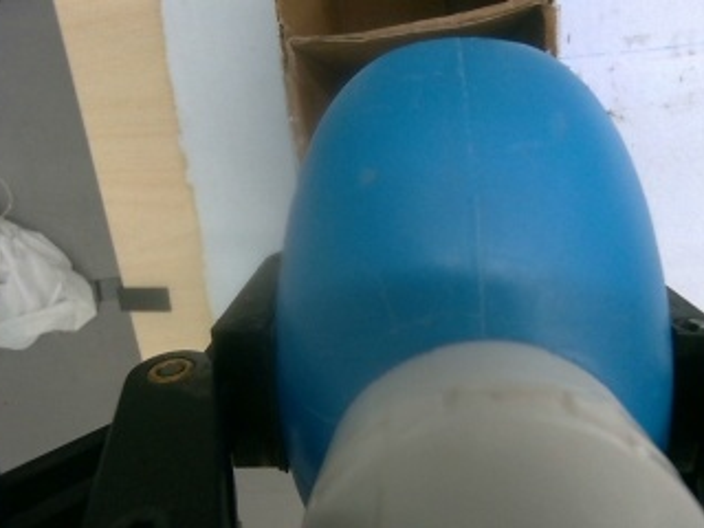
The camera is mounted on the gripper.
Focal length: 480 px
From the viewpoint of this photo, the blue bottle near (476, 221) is 6.8 cm away.
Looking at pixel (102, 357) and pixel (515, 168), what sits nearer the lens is pixel (515, 168).
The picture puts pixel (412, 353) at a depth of 6.6 cm.
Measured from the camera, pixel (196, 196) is 38.4 cm away.
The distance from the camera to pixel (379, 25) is 31.7 cm.
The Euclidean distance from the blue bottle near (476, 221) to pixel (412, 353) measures 2.1 cm.
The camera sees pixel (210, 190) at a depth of 38.0 cm.
